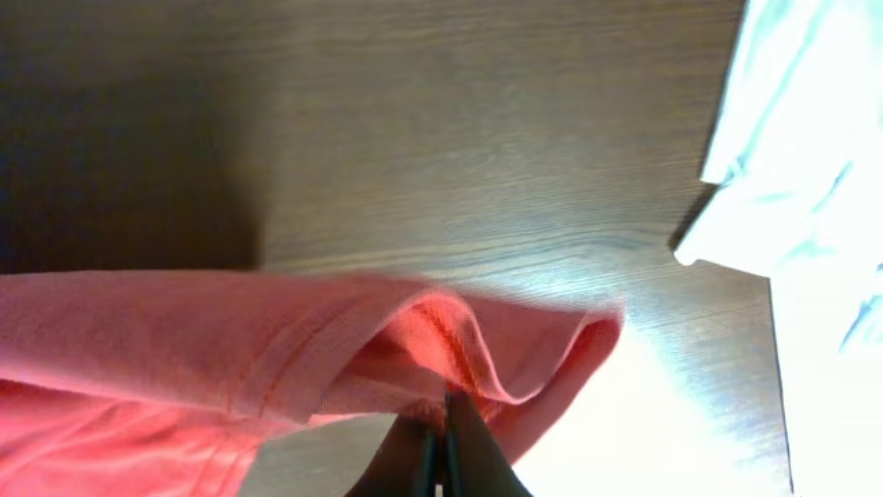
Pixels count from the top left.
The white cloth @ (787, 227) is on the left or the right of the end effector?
Right.

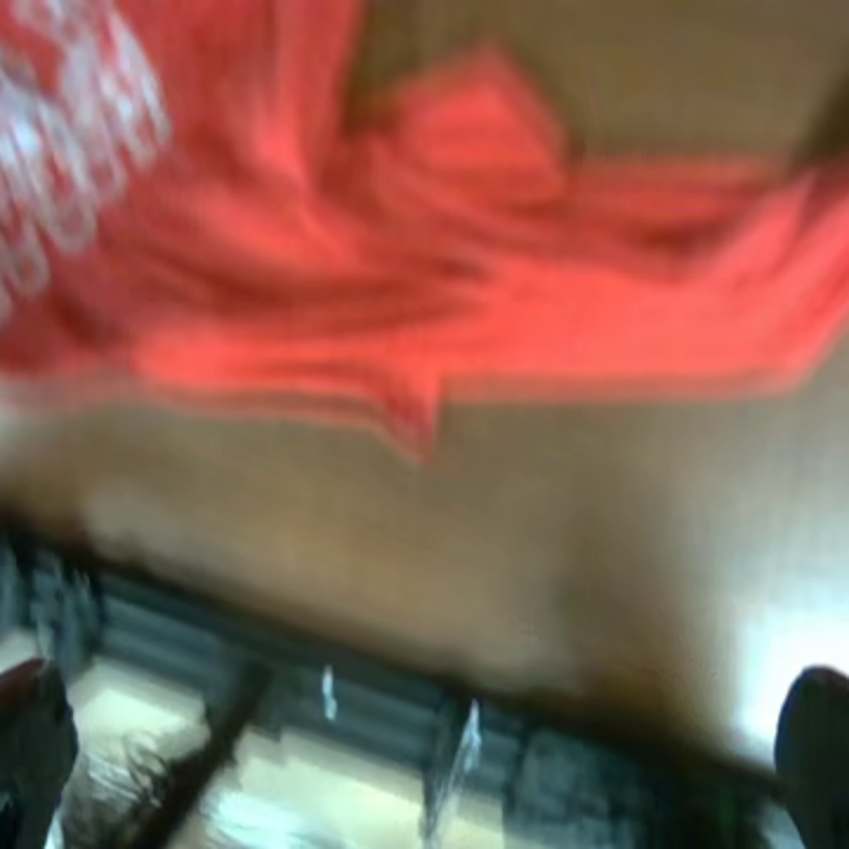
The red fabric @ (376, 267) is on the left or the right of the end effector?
Left.

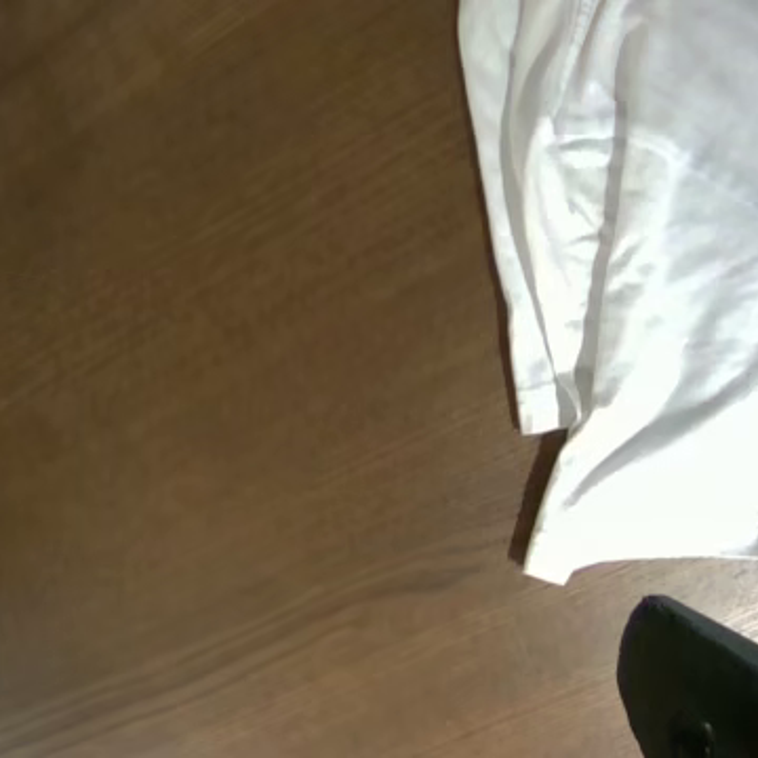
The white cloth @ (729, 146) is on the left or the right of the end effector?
Right.

